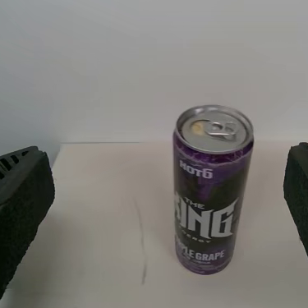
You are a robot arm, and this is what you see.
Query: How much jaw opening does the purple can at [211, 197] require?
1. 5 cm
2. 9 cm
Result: 1.
